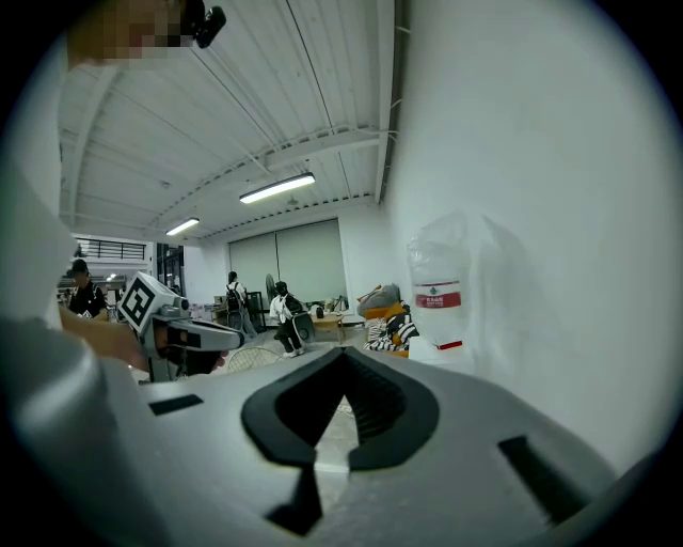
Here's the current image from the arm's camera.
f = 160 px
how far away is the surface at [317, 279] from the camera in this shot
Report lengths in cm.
378.8 cm
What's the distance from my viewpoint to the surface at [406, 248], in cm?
206.2 cm
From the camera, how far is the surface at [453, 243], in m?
0.567 m
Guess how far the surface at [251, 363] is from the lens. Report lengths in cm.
212.0 cm
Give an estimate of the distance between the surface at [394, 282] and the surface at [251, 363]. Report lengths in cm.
301.0 cm
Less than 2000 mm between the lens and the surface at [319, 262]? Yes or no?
no
